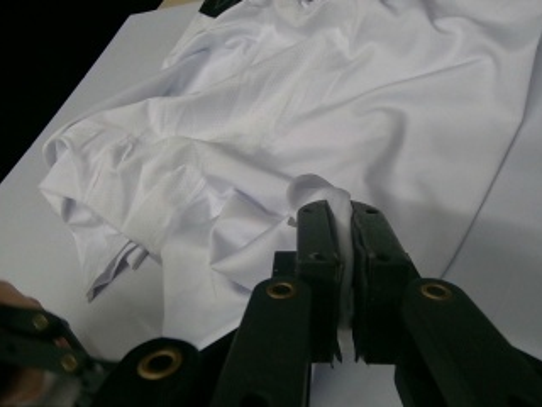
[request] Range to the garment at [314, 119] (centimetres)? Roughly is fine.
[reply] 23 cm
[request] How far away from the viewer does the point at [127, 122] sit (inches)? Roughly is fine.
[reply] 13 in
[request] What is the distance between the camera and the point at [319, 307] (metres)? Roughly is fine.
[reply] 0.07 m
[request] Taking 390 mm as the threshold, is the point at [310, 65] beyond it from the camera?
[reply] No
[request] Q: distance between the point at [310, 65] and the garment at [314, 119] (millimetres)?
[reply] 53 mm
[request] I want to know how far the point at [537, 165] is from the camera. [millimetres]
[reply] 145 mm
